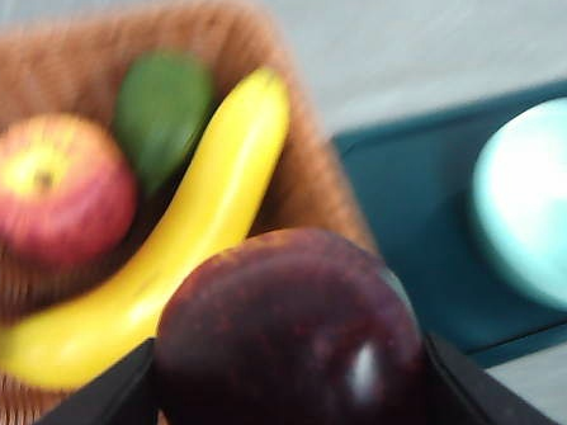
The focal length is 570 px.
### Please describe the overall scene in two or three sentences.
A woven basket holding several pieces of fruit, including a banana, rests on a pale surface beside a dark, flat object with a pale, rounded item on it. In the foreground, a dark, glossy, rounded object appears between the dark fingers of a gripper. The image is somewhat blurred.

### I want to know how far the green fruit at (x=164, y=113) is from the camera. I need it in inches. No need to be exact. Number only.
12

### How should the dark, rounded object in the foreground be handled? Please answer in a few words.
Grip gently, without squeezing.

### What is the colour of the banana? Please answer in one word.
Yellow

